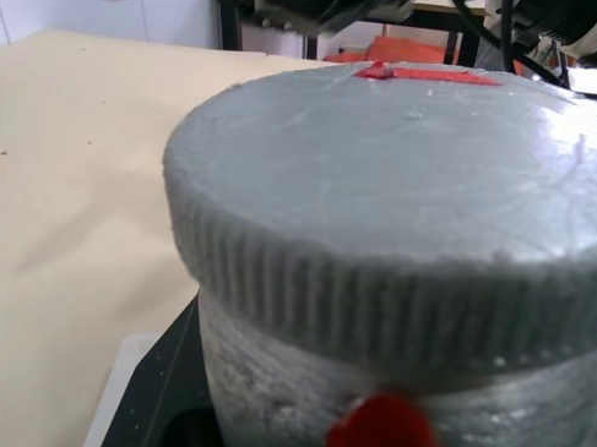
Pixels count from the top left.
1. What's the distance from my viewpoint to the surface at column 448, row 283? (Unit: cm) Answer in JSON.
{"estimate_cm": 4.8}
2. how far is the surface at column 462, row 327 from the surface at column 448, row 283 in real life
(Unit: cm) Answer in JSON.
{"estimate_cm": 0.6}
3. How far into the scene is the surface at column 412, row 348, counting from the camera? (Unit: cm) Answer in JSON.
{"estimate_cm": 5.3}
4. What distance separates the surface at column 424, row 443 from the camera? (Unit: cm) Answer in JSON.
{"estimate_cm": 5.8}
